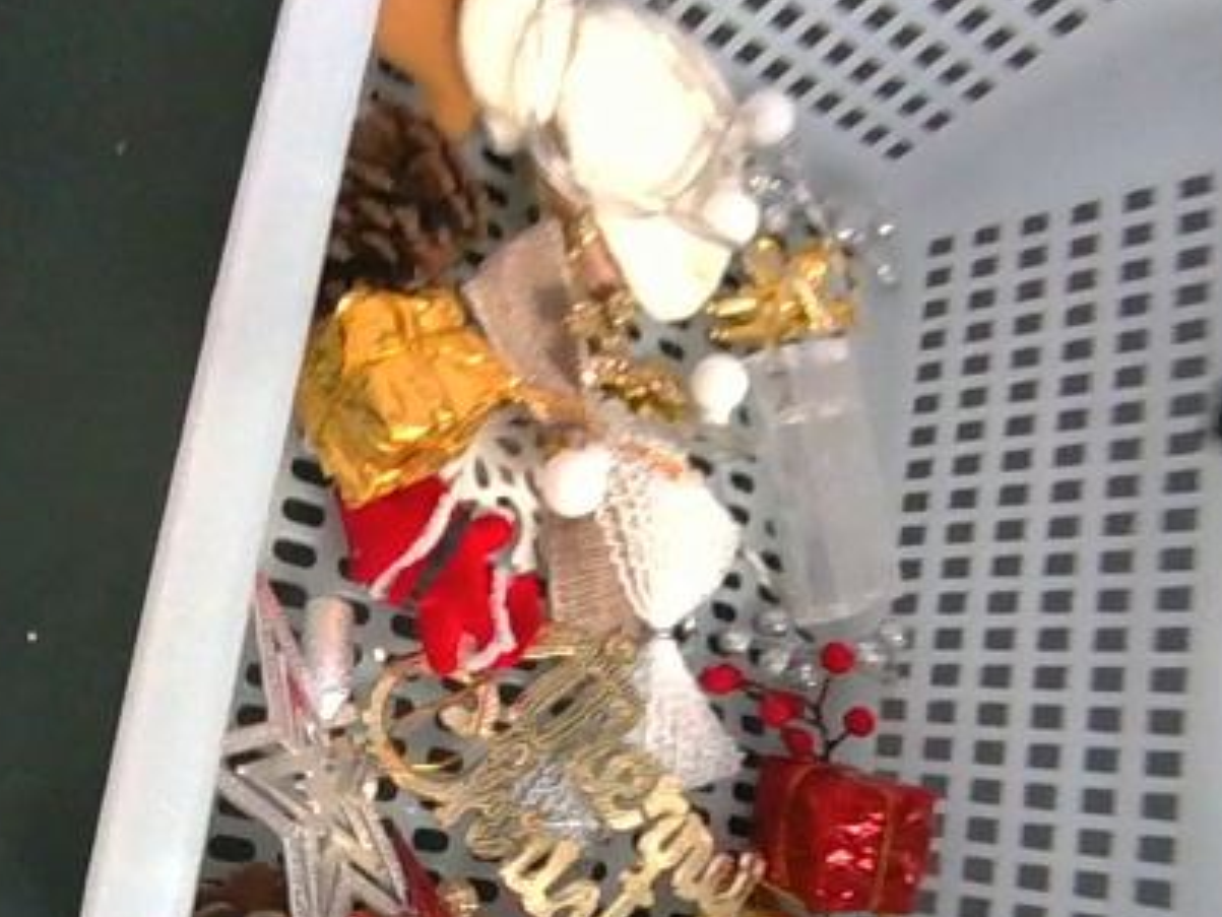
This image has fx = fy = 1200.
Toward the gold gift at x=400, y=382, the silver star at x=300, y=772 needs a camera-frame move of 21 millimeters right, 79 millimeters up and 5 millimeters back.
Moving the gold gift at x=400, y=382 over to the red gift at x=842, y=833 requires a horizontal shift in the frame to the right.
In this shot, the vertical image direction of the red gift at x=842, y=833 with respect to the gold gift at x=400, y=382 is down.
